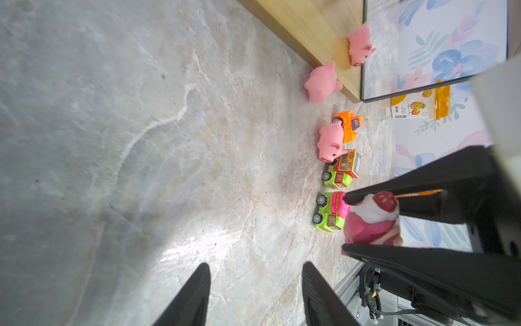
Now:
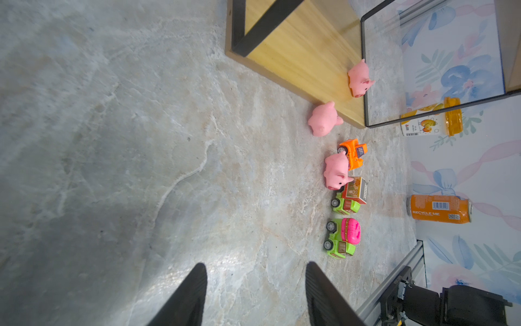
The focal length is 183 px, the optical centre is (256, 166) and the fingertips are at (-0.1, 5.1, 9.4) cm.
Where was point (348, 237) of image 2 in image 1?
[338, 211]
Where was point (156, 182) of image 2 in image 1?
[118, 126]
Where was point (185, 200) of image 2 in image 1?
[158, 154]
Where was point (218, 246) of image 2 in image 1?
[199, 212]
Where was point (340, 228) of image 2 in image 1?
[330, 201]
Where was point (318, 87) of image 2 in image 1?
[318, 45]
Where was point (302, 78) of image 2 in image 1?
[302, 31]
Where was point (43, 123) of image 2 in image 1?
out of view
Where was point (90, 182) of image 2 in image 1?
[15, 111]
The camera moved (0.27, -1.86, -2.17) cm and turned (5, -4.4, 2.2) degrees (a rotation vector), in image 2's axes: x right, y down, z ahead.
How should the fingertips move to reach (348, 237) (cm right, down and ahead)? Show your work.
In image 1: (338, 211)
Lens distortion: small
Corrected for the turn = (338, 211) rotated by (-5, 4.4, -2.2) degrees = (360, 227)
Disparity in x = 360 - 348 = 12 px
Pixels from centre = 360 - 256 = 104 px
Depth = (focal length × move right - pixels from centre × move ahead) / disparity = (183 × 0.27 - 104 × (-2.17)) / 12 = (49.41 - (-225.68)) / 12 = 275.09 / 12 = 22.9 cm
Right of the camera ≈ 11.5 cm
Down from the camera ≈ 8.3 cm
Offset = (right, down, depth) - fingertips = (11.5, 8.3, 22.9) - (-0.1, 5.1, 9.4) = (11.6, 3.2, 13.5) cm
Is that point where the fingertips would close? no
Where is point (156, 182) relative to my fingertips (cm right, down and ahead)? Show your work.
In image 1: (118, 126)
Lens distortion: small, but non-square pixels can throw off triangulation
Depth ≈ 12.4 cm
Right of the camera = (x - centre x) × depth / focal length = (156 - 256) × 12.4 / 183 = -6.8 cm
Down from the camera = (y - centre y) × depth / focal length = (182 - 166) × 12.4 / 183 = 1.1 cm
Offset = (right, down, depth) - fingertips = (-6.8, 1.1, 12.4) - (-0.1, 5.1, 9.4) = (-6.7, -4.0, 3.0) cm
Is that point where the fingertips would close? no
